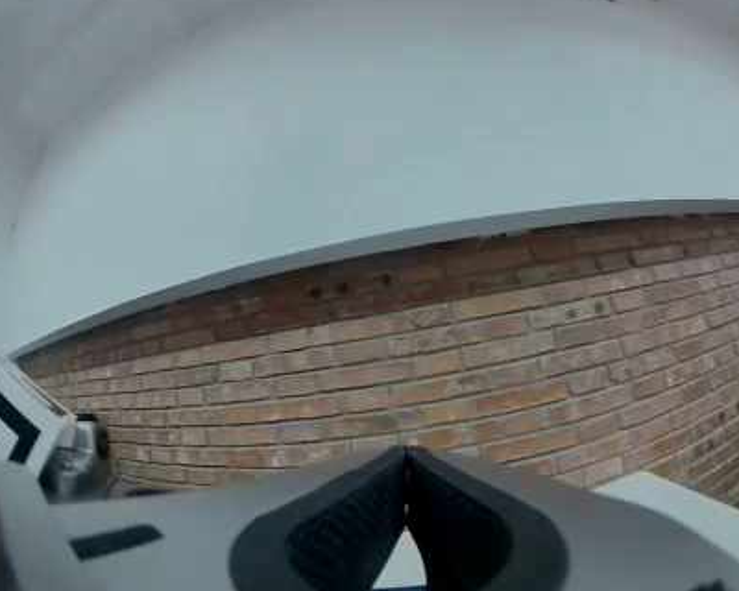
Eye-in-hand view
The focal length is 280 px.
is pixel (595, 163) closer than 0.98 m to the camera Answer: yes
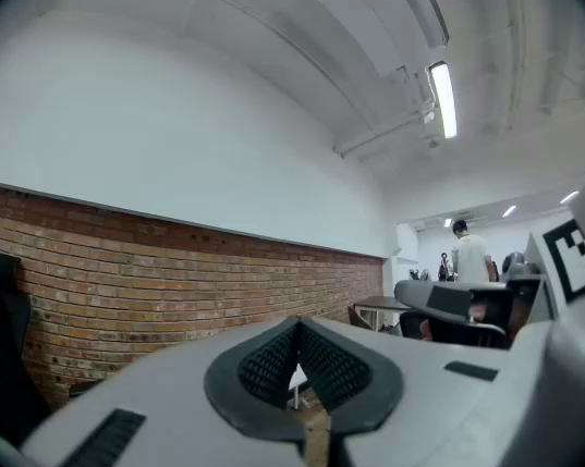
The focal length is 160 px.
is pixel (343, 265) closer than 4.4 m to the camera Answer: yes
